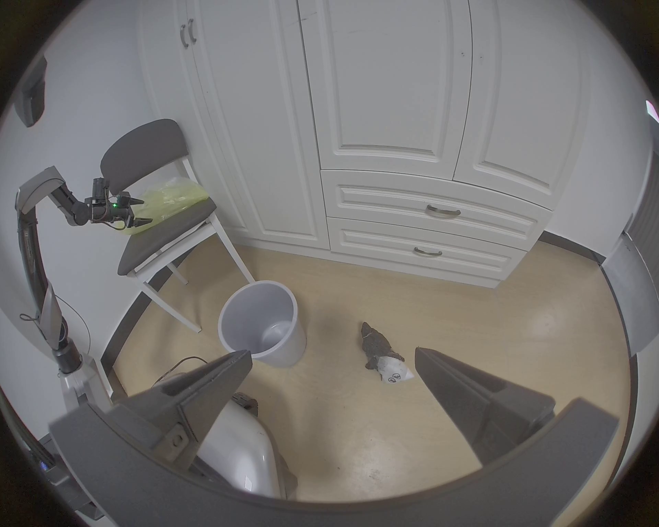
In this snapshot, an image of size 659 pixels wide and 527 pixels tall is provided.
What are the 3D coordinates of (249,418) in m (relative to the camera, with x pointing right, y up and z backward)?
(-0.171, -0.330, -0.283)

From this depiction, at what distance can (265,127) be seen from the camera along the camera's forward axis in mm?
453

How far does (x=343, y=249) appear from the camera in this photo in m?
0.774

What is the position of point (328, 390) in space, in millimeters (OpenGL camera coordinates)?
(-3, -406, -495)

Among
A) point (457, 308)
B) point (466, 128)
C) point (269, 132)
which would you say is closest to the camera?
point (466, 128)

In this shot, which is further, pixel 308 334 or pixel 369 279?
pixel 369 279

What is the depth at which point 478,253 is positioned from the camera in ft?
1.795

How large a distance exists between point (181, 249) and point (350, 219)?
587 mm

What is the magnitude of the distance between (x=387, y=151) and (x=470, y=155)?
0.227 meters

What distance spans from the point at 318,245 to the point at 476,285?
0.770 m

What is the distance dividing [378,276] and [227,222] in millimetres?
844

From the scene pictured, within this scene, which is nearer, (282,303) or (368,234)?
(282,303)

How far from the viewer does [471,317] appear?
1.925 ft

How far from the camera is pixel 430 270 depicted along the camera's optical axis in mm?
701

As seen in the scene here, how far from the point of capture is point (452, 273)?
0.669 m

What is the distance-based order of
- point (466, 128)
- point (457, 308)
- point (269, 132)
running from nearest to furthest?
point (466, 128) < point (269, 132) < point (457, 308)

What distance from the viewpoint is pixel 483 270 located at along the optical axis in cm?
59.0

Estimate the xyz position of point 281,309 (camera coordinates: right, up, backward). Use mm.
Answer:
(-165, -156, -592)

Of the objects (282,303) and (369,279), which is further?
(369,279)

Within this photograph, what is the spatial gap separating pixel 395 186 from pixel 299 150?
0.318 m

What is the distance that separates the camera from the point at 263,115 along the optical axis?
0.423m

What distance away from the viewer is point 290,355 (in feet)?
1.553

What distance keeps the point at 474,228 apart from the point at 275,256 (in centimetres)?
90.0
